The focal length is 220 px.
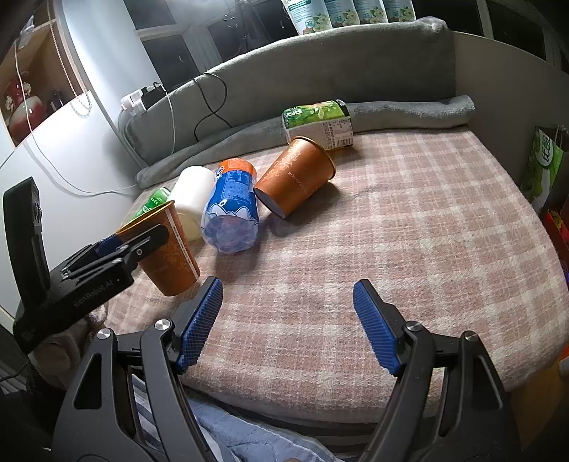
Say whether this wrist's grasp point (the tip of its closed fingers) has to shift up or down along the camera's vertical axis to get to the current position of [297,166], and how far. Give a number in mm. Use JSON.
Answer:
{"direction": "up", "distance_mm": 101}

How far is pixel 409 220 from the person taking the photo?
8.03 inches

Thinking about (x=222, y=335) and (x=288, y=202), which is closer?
(x=222, y=335)

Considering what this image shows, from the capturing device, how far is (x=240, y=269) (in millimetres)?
235

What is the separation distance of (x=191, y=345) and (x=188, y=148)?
515 millimetres

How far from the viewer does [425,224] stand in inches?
7.58

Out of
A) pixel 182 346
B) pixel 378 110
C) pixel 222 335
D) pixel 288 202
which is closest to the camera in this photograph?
pixel 182 346

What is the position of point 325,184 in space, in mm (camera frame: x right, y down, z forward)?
(53, -54, 288)

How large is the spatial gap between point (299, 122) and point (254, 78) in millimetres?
173

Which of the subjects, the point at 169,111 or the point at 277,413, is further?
the point at 169,111

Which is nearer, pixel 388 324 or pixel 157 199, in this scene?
pixel 388 324

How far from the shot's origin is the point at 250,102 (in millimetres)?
398

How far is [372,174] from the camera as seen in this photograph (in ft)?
0.895

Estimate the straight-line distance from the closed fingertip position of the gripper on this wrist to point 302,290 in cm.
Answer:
7.0

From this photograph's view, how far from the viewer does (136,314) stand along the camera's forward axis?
9.25 inches

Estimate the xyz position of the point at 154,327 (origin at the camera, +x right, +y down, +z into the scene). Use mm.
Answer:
(-51, 40, 66)

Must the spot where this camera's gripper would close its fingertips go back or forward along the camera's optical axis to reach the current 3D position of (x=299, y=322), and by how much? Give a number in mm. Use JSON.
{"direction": "forward", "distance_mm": 45}

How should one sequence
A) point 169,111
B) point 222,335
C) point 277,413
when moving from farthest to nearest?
point 169,111
point 222,335
point 277,413

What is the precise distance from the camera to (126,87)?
489 mm

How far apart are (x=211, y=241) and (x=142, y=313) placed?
0.501ft

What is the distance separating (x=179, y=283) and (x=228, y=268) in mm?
62

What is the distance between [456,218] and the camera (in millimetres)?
181

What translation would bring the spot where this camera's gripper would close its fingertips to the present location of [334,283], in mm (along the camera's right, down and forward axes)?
(42, 16, 59)

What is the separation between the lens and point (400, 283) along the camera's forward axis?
0.164m

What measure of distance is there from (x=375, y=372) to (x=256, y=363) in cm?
9.7

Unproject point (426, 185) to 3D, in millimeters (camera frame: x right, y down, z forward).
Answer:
(173, -48, 227)

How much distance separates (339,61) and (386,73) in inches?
3.51
